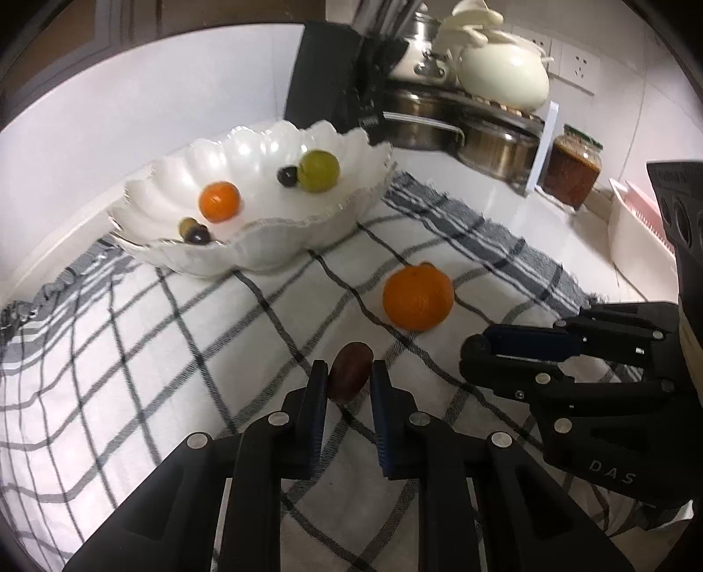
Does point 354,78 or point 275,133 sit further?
point 275,133

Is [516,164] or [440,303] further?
[516,164]

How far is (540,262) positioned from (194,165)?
42.3 cm

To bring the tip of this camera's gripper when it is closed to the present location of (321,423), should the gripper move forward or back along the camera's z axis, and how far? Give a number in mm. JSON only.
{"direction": "back", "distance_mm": 46}

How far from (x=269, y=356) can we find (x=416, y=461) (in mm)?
121

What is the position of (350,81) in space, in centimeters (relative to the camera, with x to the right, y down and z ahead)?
(0.3, -27.1, 25.6)

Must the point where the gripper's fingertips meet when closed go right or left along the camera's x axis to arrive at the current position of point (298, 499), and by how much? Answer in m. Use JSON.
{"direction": "left", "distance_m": 0.025}

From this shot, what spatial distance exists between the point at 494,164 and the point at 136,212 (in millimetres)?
507

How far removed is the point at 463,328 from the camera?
0.18 meters

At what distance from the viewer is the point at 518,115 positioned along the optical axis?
0.27m

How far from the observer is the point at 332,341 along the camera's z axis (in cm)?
17.1

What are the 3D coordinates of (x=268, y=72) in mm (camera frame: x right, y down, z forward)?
(-134, -378, 318)

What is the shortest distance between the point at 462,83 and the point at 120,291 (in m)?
0.54

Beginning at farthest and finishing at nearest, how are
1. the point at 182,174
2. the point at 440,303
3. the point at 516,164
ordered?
the point at 516,164, the point at 182,174, the point at 440,303

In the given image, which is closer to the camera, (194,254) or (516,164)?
(194,254)

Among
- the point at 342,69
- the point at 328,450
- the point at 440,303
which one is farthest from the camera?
the point at 342,69

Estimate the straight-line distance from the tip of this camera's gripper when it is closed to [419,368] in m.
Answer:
0.06

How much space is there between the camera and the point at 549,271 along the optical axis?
22.1 cm

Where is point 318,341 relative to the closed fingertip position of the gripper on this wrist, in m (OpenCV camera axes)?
(-0.019, -0.008, 0.041)

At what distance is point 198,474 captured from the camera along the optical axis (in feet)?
0.17

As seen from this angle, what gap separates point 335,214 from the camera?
162 mm

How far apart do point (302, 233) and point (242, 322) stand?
0.08 metres

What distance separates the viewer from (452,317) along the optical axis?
0.613 feet

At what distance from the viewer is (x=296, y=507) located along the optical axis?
10.6 centimetres

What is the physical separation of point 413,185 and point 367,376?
0.28 meters

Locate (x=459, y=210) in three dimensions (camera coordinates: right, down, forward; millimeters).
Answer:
(129, -102, 284)

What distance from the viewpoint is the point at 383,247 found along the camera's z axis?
23.6cm
